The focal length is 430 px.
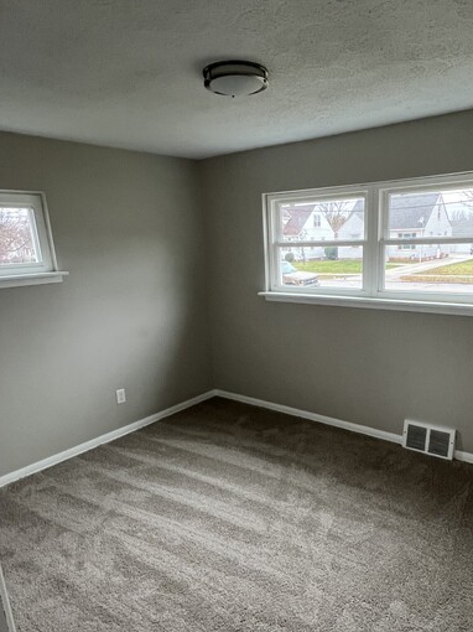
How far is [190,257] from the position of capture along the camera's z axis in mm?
4159

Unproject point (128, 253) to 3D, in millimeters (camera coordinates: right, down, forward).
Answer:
(-839, -480, 3703)

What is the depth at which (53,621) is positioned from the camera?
1.90m

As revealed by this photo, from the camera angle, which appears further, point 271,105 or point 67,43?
point 271,105

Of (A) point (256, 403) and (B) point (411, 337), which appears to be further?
(A) point (256, 403)

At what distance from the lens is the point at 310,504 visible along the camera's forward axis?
252cm

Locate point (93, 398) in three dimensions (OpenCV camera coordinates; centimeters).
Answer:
(-110, 68, 358)

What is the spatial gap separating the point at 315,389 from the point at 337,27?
8.76ft

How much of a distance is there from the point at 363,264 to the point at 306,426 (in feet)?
4.67

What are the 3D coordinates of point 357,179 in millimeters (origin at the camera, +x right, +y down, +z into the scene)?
(888, -967, 3108)

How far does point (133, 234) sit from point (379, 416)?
96.6 inches

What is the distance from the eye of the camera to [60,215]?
3.30 metres

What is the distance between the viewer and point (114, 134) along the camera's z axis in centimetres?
310

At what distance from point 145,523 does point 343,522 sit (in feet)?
3.75

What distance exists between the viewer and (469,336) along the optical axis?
268 centimetres

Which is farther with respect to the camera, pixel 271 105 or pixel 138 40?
pixel 271 105

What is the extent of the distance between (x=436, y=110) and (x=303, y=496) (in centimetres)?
249

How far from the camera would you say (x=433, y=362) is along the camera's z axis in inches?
113

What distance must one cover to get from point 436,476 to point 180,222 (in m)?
2.94

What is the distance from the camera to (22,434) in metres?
3.20

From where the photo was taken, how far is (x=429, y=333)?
288 cm

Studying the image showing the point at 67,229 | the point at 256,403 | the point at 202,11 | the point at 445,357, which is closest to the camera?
the point at 202,11

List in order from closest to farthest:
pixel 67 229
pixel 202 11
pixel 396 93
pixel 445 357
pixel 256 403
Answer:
pixel 202 11 → pixel 396 93 → pixel 445 357 → pixel 67 229 → pixel 256 403
